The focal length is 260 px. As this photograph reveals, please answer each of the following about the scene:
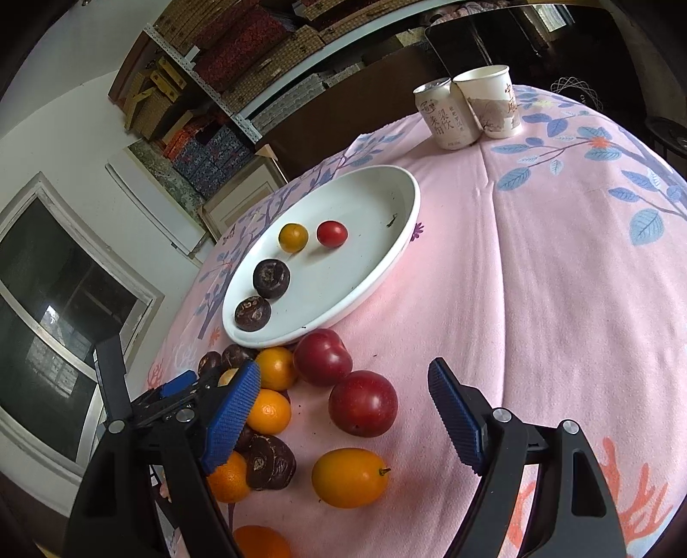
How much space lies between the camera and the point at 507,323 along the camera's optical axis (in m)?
0.132

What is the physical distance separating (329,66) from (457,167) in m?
1.061

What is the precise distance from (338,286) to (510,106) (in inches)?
11.13

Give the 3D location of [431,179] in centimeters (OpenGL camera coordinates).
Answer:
(9.7, 12.9, -27.0)

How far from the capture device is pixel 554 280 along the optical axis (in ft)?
0.402

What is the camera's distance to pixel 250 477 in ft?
0.478

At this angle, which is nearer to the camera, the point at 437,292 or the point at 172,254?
the point at 437,292

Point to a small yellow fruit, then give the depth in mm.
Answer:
(293,237), 309 mm

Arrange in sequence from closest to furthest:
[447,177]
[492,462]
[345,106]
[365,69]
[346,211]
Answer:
[492,462], [447,177], [346,211], [365,69], [345,106]

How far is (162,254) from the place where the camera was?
121.3 cm

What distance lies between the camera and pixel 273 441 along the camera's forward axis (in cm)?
15.8

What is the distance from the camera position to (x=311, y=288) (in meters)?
0.261

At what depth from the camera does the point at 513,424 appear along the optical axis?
62 millimetres

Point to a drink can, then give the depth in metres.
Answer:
[447,114], 0.243 metres

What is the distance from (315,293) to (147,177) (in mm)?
1584

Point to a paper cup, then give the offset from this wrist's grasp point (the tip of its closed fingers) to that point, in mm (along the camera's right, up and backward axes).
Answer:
(492,101), offset (160, 246, -70)

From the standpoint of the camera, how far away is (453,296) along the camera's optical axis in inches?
6.62

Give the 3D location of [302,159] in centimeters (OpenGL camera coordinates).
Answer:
(-19.6, 61.3, -110.2)

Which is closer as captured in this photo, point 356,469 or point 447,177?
point 356,469

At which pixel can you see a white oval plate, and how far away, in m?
(349,268), 0.245 m

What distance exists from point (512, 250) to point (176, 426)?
20.4 cm
